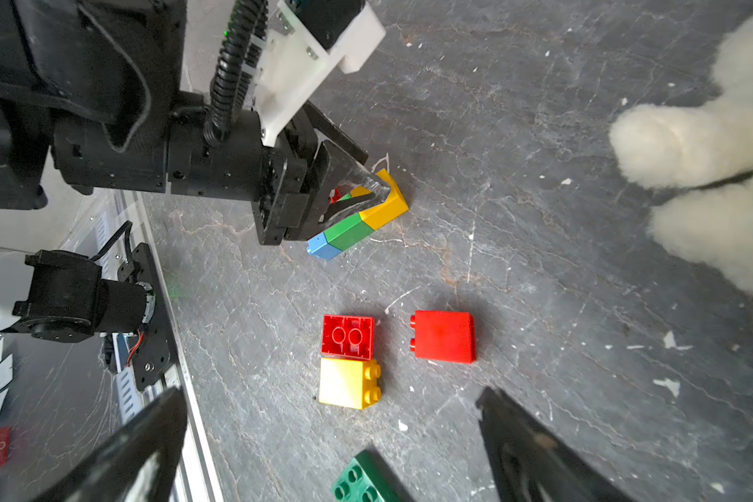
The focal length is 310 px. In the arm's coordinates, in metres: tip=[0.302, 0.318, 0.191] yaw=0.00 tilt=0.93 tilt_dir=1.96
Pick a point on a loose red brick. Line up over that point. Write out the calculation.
Loose red brick: at (443, 337)
Where the gripper would land: (441, 376)
Gap right in the picture ≈ 0.010 m
Gap up in the picture ≈ 0.025 m
Picture right, in the arm's axes = (cos(yaw), sin(yaw)) = (cos(0.00), sin(0.00)) = (1.000, 0.000)
Picture up, in the arm's axes = (-sin(yaw), cos(yaw)) = (0.000, 1.000)
Move = gap right × picture right + gap up × picture up = 0.010 × (1.000, 0.000) + 0.025 × (0.000, 1.000) = (0.010, 0.025) m
New position = tip + move = (0.302, 0.318) + (0.010, 0.025) = (0.312, 0.343) m
Length of the move = √(0.010² + 0.025²) = 0.027 m
Lined up already (within 0.02 m)? 0.027 ≥ 0.02, so no
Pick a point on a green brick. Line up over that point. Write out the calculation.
Green brick: at (359, 480)
Where the gripper would land: (441, 376)
Gap right in the picture ≈ -0.063 m
Gap up in the picture ≈ -0.067 m
Picture right, in the arm's axes = (cos(yaw), sin(yaw)) = (cos(0.00), sin(0.00)) = (1.000, 0.000)
Picture up, in the arm's axes = (-sin(yaw), cos(yaw)) = (0.000, 1.000)
Move = gap right × picture right + gap up × picture up = -0.063 × (1.000, 0.000) + (-0.067) × (0.000, 1.000) = (-0.063, -0.067) m
New position = tip + move = (0.302, 0.318) + (-0.063, -0.067) = (0.239, 0.251) m
Length of the move = √((-0.063)² + (-0.067)²) = 0.092 m
Lined up already (within 0.02 m)? 0.092 ≥ 0.02, so no
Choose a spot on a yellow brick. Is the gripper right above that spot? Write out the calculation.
Yellow brick: at (346, 383)
Where the gripper would land: (441, 376)
Gap right in the picture ≈ -0.068 m
Gap up in the picture ≈ -0.005 m
Picture right, in the arm's axes = (cos(yaw), sin(yaw)) = (cos(0.00), sin(0.00)) = (1.000, 0.000)
Picture up, in the arm's axes = (-sin(yaw), cos(yaw)) = (0.000, 1.000)
Move = gap right × picture right + gap up × picture up = -0.068 × (1.000, 0.000) + (-0.005) × (0.000, 1.000) = (-0.068, -0.005) m
New position = tip + move = (0.302, 0.318) + (-0.068, -0.005) = (0.234, 0.313) m
Length of the move = √((-0.068)² + (-0.005)²) = 0.068 m
Lined up (within 0.02 m)? 0.068 ≥ 0.02, so no
